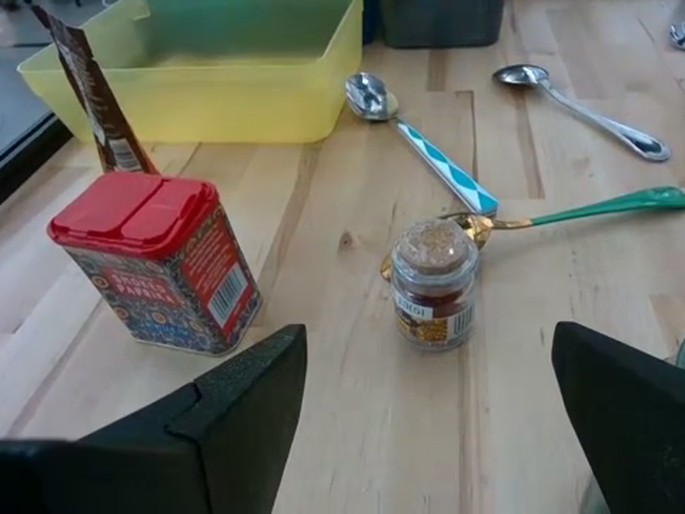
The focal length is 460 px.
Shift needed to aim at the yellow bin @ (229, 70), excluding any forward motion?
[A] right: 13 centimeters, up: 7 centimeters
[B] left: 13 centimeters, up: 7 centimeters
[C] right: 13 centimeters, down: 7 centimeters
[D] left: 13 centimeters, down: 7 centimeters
[B]
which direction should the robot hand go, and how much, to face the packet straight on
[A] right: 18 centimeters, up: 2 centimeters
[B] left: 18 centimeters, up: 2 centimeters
[B]
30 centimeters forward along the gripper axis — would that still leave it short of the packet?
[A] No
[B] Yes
[A]
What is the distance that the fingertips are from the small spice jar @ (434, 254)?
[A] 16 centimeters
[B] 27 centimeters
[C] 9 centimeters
[C]
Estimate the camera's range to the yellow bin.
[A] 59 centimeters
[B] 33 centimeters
[B]
